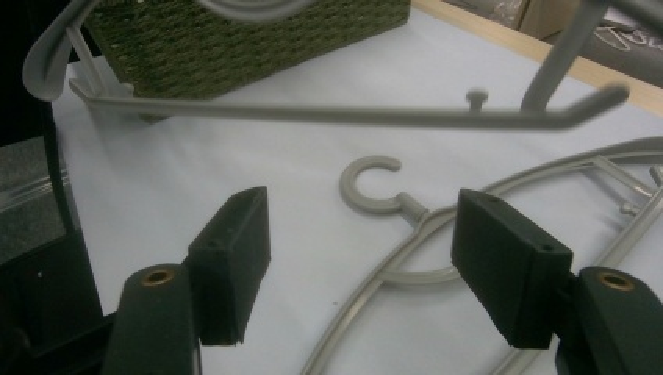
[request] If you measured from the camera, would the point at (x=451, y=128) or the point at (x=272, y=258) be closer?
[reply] the point at (x=272, y=258)
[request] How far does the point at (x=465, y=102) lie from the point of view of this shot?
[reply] 0.359 metres
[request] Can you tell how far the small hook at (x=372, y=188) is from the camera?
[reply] 0.288 metres
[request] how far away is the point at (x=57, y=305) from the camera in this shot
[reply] 0.302 metres
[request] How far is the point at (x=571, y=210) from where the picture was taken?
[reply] 0.266 metres
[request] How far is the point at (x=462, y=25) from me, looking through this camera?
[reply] 0.494 metres
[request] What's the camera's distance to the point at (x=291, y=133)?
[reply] 0.337 metres
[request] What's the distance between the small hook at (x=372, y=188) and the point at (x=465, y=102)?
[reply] 0.157 metres
